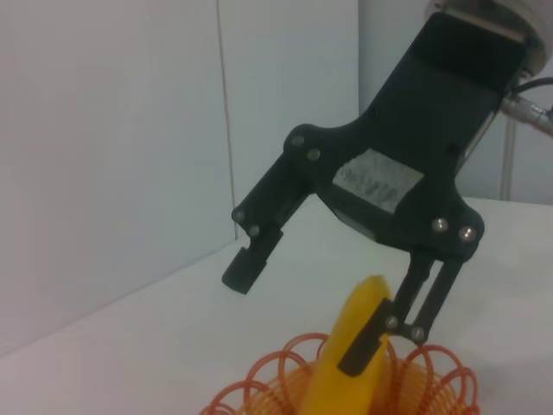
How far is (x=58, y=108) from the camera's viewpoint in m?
0.447

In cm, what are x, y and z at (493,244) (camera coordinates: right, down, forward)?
(26.2, 4.0, 62.5)

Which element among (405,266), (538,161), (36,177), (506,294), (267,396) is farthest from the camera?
(538,161)

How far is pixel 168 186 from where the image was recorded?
0.564 meters

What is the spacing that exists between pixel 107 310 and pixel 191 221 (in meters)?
0.141

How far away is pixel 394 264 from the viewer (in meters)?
0.582

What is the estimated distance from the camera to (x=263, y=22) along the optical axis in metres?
0.659

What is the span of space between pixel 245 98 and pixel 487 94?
465 mm

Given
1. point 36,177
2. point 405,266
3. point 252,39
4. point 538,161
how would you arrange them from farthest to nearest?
point 538,161 → point 252,39 → point 405,266 → point 36,177

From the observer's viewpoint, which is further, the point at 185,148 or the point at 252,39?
the point at 252,39

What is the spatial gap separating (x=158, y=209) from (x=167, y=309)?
11.0 centimetres

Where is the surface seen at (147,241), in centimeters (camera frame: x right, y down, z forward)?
(-12.9, 3.3, 55.1)

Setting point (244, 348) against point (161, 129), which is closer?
point (244, 348)

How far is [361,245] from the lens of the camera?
0.641 meters

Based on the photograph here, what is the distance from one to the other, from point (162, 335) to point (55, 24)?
274 mm

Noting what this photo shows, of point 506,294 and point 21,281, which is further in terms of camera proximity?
point 506,294

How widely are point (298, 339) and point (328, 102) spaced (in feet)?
1.795

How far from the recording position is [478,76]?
0.211 m

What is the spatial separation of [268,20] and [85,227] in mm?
353

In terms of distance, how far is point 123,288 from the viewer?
536 millimetres

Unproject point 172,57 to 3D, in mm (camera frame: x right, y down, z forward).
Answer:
(-101, -156, 542)

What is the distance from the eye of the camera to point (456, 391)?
32.9cm

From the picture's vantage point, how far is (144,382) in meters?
0.392
